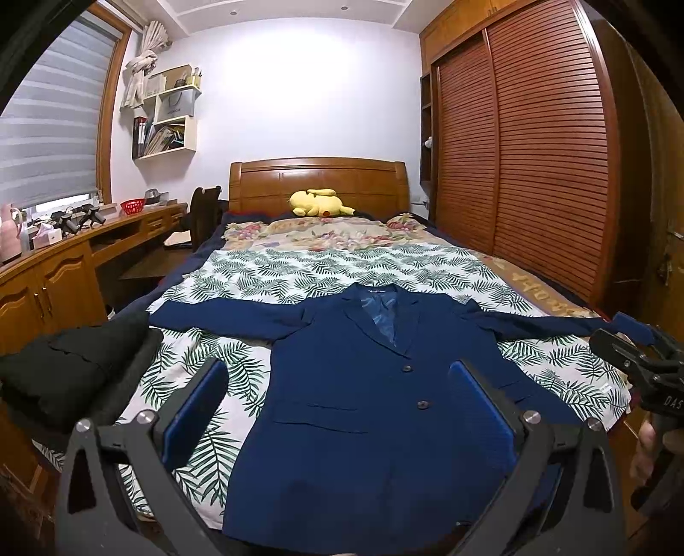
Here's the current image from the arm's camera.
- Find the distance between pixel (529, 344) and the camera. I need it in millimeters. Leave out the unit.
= 489
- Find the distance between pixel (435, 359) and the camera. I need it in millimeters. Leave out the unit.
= 461
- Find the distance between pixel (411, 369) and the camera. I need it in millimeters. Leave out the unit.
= 436
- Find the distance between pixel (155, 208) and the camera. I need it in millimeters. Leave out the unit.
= 1548
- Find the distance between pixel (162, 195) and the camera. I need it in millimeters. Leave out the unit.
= 1815
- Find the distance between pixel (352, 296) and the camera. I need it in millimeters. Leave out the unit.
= 707
